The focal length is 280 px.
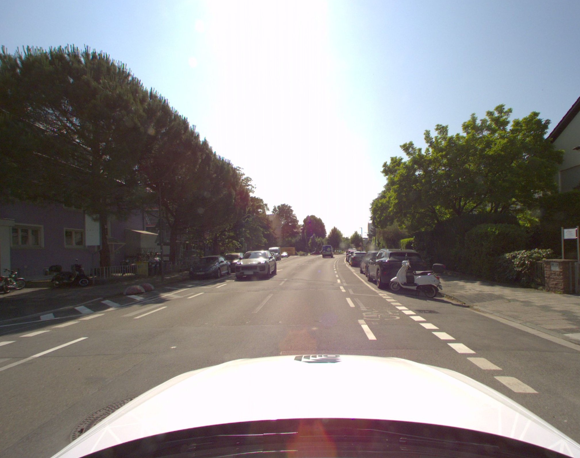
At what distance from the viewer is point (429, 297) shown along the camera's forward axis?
8.64 meters

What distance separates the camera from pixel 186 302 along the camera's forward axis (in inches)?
357

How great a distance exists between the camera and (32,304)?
1002 centimetres

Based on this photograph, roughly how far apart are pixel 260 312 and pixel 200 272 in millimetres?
11558

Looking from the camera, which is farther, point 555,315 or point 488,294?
point 488,294

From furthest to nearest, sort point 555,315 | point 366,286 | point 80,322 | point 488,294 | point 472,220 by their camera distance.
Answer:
point 472,220, point 366,286, point 488,294, point 80,322, point 555,315

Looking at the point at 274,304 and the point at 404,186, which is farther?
the point at 404,186

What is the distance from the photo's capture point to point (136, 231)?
26821 millimetres

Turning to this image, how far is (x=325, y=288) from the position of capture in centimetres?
1112

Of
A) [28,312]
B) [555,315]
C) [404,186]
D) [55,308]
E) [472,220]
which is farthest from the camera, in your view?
[404,186]

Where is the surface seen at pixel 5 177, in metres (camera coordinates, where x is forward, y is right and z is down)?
(11.43, -10.44, -1.83)

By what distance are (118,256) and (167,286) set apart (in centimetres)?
1406

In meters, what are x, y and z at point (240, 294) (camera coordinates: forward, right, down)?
(10.26, -1.77, 2.40)

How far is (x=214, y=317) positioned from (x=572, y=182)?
20.2 meters

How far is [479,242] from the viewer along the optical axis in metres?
12.1

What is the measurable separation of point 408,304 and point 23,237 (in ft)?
71.5

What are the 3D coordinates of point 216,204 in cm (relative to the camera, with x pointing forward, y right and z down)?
(2496, -623, -202)

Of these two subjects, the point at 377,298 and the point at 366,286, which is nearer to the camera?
the point at 377,298

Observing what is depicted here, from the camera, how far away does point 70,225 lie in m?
21.2

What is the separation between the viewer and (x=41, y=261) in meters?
18.8

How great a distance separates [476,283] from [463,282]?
60cm

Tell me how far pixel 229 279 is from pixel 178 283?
2852 mm

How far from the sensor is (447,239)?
1539cm
